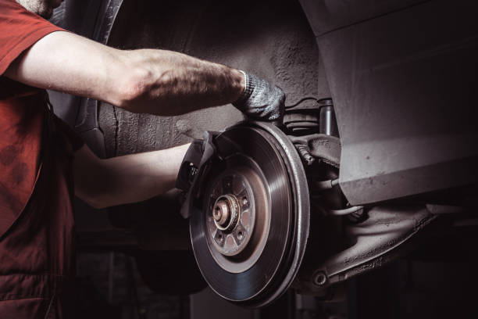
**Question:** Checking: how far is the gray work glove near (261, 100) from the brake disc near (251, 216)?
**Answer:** Straight line: 0.7ft.

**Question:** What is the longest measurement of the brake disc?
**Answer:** Probably 1.0ft.

